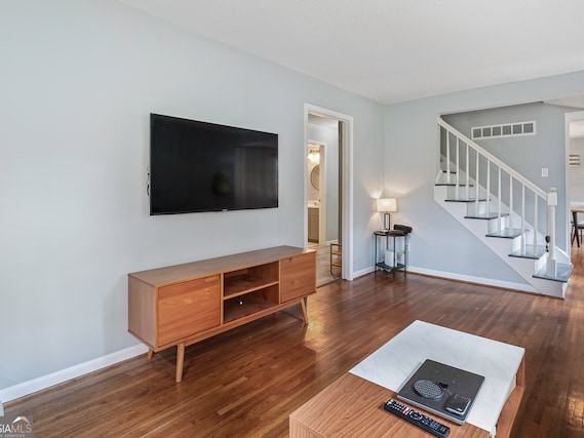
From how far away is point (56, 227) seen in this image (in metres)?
2.10

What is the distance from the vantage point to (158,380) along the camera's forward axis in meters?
2.19

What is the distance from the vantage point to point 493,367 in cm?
156

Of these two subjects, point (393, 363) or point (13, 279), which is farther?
point (13, 279)

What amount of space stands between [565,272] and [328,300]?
2.84 metres

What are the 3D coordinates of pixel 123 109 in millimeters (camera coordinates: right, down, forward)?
(-1168, -762, 2355)

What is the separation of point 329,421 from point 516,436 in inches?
44.5

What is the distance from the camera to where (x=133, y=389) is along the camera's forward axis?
2095 millimetres

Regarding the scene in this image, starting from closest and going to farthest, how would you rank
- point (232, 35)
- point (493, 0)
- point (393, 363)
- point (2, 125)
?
1. point (393, 363)
2. point (2, 125)
3. point (493, 0)
4. point (232, 35)

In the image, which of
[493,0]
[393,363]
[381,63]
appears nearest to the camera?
[393,363]

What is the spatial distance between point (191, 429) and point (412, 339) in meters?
1.26

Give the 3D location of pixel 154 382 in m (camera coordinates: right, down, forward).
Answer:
(-0.88, 1.05, 2.17)

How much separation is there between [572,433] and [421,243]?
3.30 m

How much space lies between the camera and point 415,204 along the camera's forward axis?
192 inches

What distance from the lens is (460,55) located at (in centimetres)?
324

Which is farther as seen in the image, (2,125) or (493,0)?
(493,0)

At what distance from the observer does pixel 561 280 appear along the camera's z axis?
365cm

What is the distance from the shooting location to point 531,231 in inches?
184

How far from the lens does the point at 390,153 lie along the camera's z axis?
5.10m

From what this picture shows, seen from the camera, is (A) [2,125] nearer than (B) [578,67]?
Yes

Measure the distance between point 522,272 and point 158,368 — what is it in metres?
4.06

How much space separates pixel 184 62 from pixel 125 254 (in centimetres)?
156

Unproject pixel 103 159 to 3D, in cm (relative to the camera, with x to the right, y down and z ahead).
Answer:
(-127, -40, 228)
